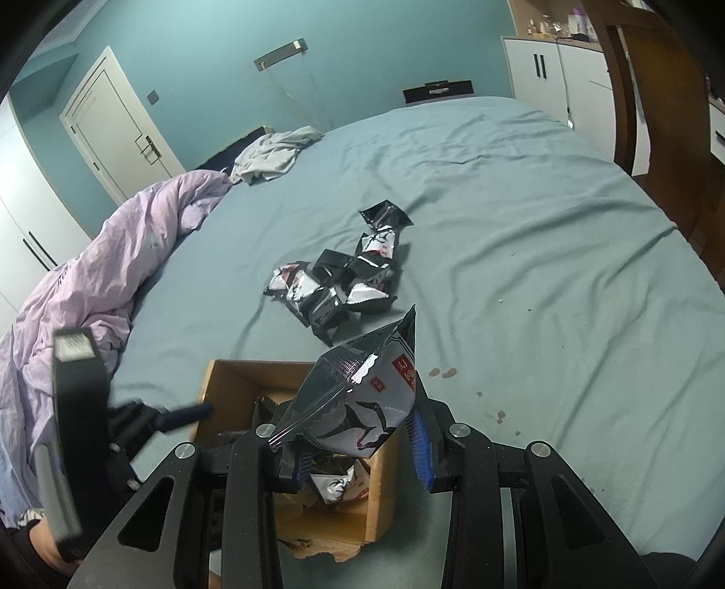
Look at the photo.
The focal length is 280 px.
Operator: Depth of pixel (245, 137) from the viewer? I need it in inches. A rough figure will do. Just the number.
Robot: 71
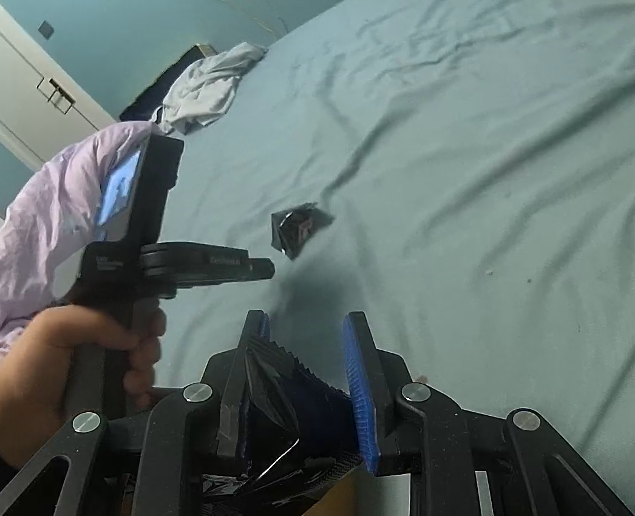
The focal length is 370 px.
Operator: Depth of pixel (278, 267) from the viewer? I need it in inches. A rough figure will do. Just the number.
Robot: 15
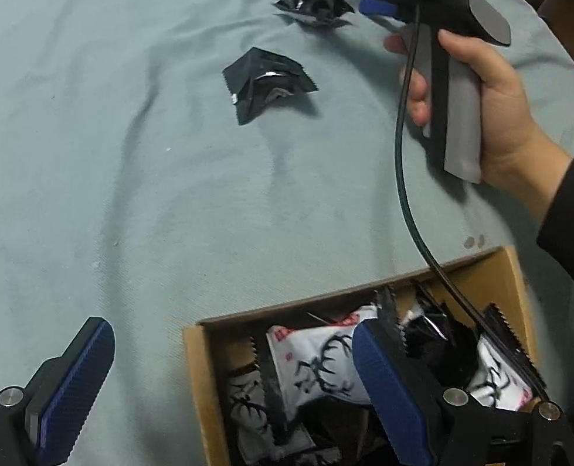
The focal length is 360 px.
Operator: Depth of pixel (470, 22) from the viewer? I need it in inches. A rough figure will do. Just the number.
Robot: 7
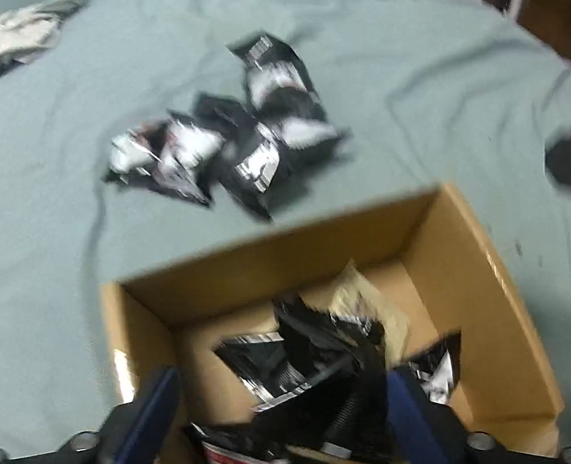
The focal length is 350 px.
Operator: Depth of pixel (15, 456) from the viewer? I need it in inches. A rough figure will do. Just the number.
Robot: 6
